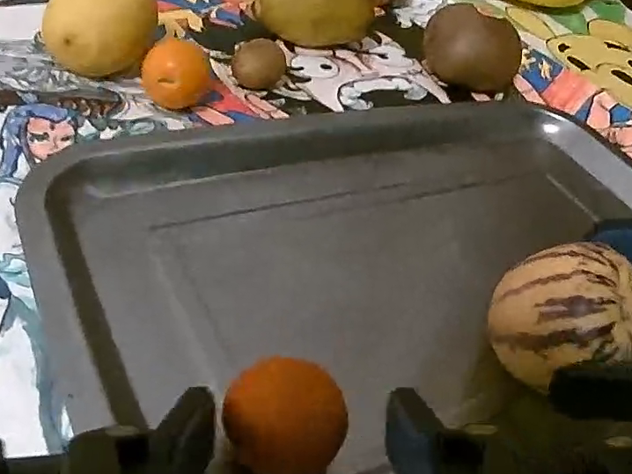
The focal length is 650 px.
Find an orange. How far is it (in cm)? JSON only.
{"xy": [284, 416], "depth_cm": 15.4}
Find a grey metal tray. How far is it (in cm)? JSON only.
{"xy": [339, 214], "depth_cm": 26.8}
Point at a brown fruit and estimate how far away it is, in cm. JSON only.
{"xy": [470, 47], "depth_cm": 36.2}
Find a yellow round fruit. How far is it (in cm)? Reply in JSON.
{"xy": [99, 21], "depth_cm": 28.4}
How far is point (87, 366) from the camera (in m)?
0.172
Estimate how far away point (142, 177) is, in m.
0.256
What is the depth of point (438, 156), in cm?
31.8
